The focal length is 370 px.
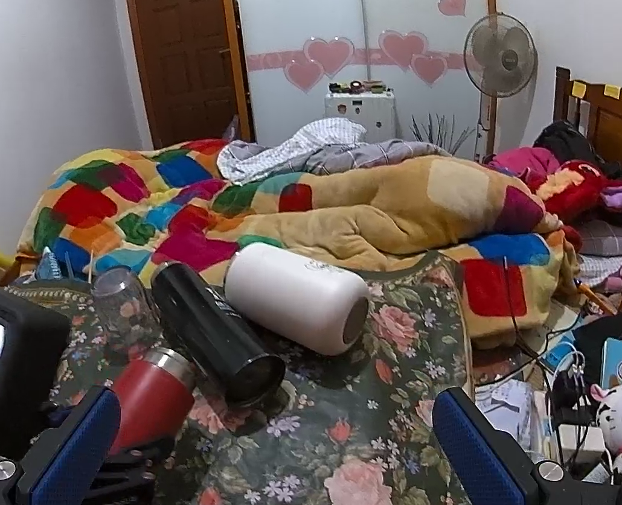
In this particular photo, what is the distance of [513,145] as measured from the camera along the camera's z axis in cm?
187.1

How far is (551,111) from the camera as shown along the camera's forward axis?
4.747ft

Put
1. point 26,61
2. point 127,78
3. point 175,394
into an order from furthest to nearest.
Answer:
point 127,78
point 26,61
point 175,394

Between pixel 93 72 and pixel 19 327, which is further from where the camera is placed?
pixel 93 72

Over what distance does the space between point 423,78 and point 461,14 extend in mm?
501

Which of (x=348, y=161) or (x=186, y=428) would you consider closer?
(x=186, y=428)

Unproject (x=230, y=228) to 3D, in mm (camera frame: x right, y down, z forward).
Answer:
(-172, -52, 794)

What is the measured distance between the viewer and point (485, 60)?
143.2 centimetres

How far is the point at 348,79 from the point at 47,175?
1787 mm

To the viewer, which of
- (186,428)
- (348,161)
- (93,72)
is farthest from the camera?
(93,72)

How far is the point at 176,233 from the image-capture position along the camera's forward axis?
731 mm

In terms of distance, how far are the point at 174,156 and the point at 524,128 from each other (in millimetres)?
1748

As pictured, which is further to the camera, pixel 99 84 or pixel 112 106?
pixel 112 106

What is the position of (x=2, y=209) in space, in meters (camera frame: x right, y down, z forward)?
(-1.427, -0.248, 1.301)

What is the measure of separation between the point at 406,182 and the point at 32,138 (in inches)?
74.45

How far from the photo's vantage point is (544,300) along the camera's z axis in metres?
0.59

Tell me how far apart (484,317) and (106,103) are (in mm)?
2717

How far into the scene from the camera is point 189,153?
114.0 centimetres

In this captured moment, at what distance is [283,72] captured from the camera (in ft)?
6.63

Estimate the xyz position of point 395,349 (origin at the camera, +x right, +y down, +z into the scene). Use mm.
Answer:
(96, 106, 402)

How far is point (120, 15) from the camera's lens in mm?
2257

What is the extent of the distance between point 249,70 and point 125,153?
4.074 feet

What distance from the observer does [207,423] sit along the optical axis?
30.4 centimetres
